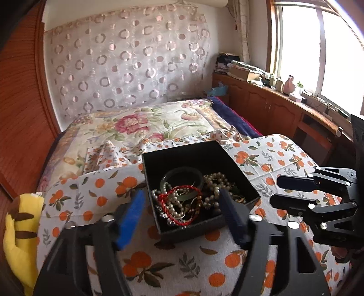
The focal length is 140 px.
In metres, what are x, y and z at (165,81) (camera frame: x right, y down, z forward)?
(-0.231, -1.045, 1.782)

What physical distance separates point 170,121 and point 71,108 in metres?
1.608

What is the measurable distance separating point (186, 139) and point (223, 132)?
0.218 metres

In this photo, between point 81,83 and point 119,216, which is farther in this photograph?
point 81,83

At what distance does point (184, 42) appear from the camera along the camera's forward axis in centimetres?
146.4

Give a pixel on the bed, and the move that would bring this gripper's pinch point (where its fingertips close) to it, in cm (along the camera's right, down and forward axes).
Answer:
(284, 155), offset (26.7, -3.4, 16.1)

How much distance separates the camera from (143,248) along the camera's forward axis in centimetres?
15.0

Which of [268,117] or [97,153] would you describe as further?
[268,117]

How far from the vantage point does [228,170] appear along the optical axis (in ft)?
0.686

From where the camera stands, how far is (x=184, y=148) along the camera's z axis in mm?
224

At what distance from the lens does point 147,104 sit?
1.900 m

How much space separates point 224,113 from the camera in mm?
1111

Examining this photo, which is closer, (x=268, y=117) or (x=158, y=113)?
(x=158, y=113)

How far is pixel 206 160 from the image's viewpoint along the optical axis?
24.6 centimetres

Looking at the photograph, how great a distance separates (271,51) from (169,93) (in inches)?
63.34

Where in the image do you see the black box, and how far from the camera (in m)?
[188, 157], 0.235 m

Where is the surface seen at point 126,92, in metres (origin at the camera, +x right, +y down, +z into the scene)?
(-0.760, -0.860, 1.680)

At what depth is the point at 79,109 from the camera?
1.517m

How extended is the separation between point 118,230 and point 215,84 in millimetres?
2248
